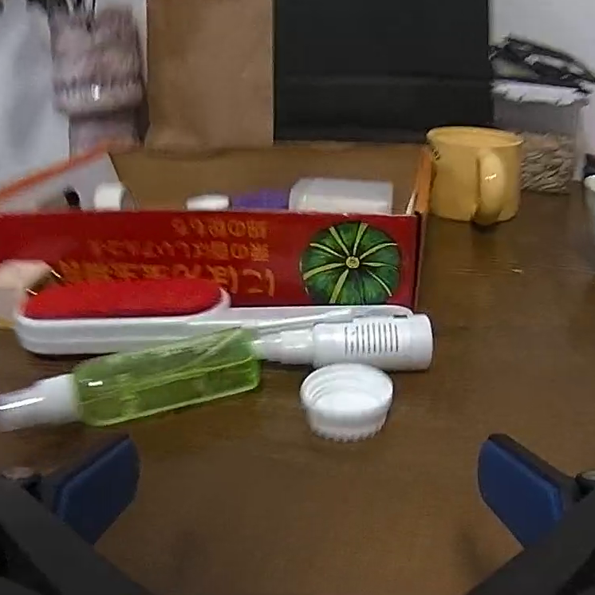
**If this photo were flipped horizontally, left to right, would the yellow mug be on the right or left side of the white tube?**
left

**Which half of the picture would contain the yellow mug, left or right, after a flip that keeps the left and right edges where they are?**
right

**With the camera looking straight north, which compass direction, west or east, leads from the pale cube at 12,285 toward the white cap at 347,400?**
east

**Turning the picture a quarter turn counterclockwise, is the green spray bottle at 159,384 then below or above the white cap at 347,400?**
below

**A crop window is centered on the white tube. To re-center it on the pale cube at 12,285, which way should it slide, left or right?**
left

